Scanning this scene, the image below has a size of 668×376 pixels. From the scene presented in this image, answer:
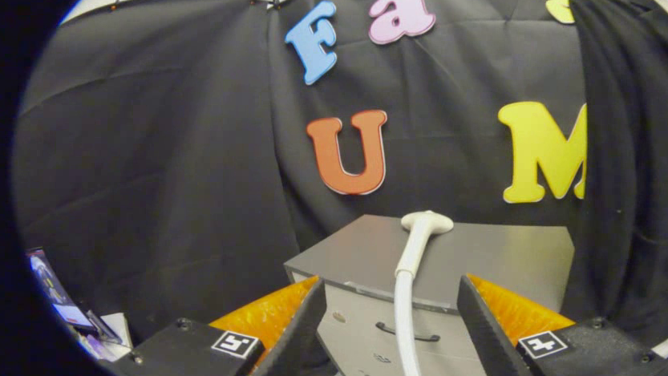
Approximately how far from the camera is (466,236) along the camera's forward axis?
46.2 centimetres

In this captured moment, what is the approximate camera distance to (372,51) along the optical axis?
0.671 meters

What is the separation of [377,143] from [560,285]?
632 mm

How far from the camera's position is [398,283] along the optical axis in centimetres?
32.1

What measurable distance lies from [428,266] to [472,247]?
102 mm

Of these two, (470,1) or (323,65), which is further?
(323,65)

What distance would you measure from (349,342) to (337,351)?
93 millimetres

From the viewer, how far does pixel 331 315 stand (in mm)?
440

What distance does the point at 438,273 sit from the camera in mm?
355

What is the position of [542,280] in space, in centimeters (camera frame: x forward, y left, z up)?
(24.9, -27.7, -15.6)

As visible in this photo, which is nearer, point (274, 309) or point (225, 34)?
point (274, 309)

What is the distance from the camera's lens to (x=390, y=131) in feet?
2.349

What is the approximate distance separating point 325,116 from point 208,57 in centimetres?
51.0

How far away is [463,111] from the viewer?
1.935 ft

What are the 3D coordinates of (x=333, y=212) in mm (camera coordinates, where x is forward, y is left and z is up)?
(903, 5, -96)

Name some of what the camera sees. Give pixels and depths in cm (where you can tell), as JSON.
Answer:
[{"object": "black buttoned garment", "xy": [658, 159]}, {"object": "grey cabinet", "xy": [509, 264], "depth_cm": 32.0}]

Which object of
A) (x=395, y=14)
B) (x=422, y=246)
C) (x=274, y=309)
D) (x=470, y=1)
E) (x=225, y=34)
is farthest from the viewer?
(x=225, y=34)

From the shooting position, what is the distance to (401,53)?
625 millimetres
